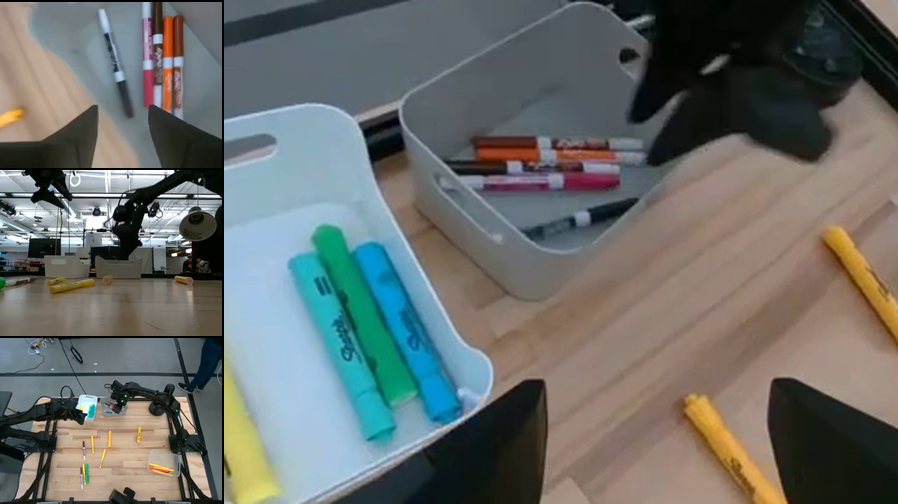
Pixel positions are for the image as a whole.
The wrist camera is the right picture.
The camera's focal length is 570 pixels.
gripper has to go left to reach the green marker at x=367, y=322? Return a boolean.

true

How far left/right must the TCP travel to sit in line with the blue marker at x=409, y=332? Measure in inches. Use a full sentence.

The lateral offset of the blue marker at x=409, y=332 from the gripper fingertips is 5.1in to the left.

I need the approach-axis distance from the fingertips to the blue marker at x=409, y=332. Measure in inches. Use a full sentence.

Along where the gripper points, the separation between its tips and the blue marker at x=409, y=332 is 8.3in.

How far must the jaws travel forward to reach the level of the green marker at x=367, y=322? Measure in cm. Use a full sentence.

Measured along the approach axis, the fingertips are short of the green marker at x=367, y=322 by 20.9cm.

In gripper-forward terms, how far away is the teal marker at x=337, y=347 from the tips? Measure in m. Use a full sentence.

The axial distance from the jaws to the teal marker at x=337, y=347 is 0.193m.

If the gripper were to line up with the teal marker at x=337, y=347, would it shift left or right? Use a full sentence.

To center on the teal marker at x=337, y=347, the arm must translate left.

